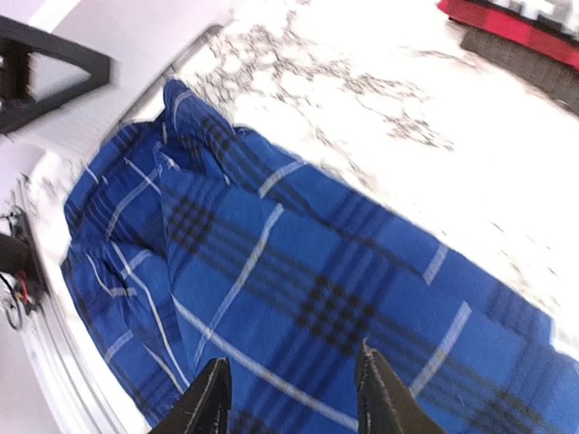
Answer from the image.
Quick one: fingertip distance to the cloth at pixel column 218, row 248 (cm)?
12.6 centimetres
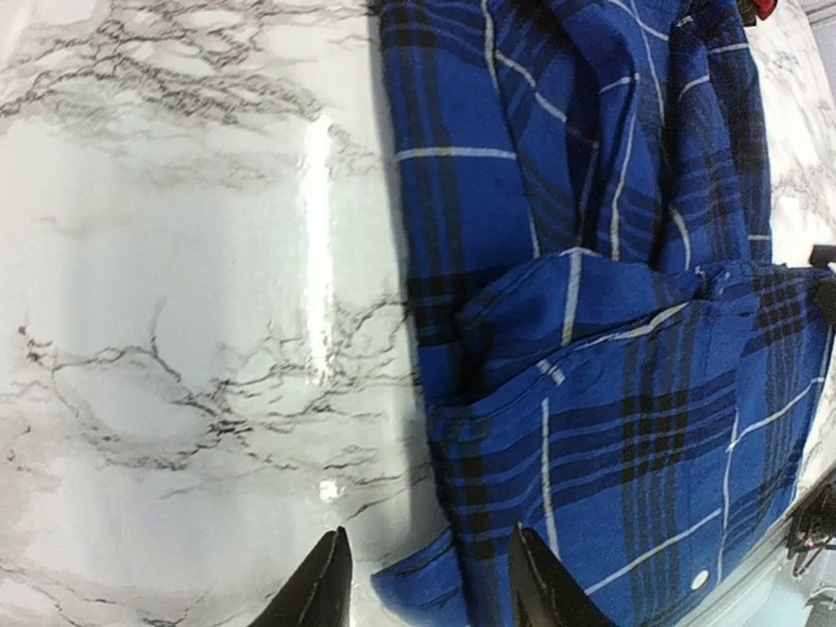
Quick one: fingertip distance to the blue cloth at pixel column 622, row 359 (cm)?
10.6 centimetres
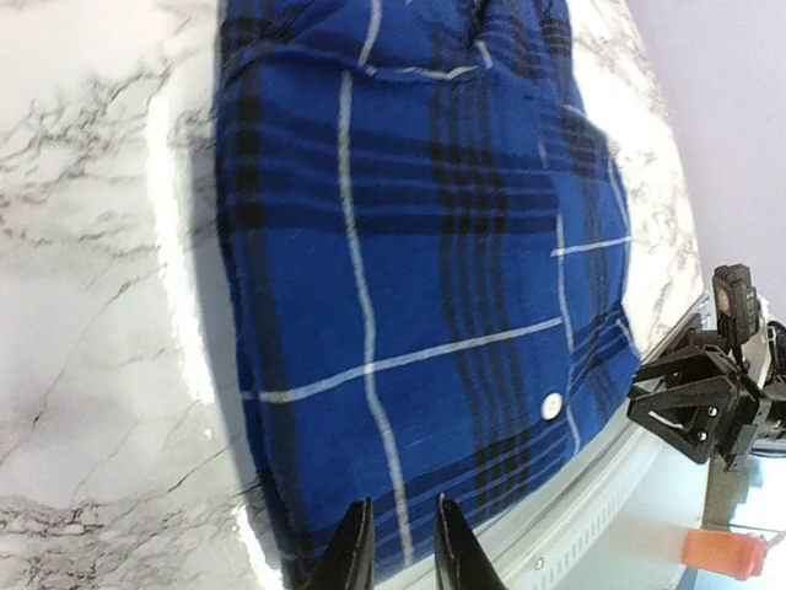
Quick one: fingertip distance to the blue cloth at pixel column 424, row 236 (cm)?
9.5 centimetres
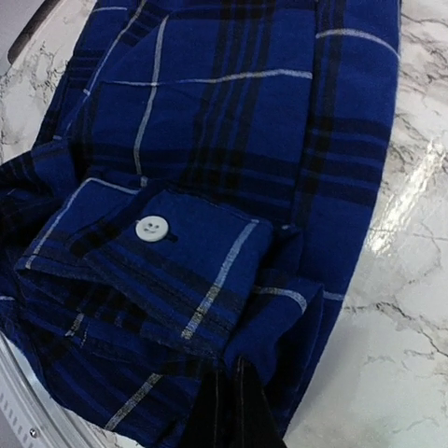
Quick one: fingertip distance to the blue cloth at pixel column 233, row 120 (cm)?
11.5 centimetres
